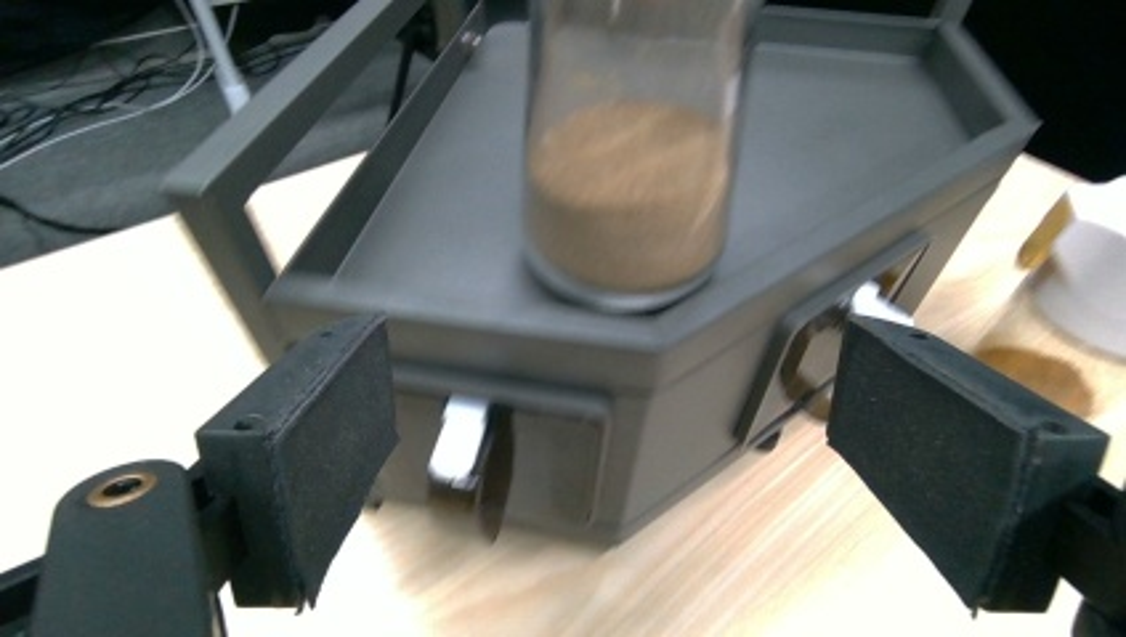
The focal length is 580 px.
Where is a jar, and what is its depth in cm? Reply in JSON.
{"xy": [636, 86], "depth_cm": 14.8}
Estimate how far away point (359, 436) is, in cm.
8.7
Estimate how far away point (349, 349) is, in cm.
8.4
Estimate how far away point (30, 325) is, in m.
0.306
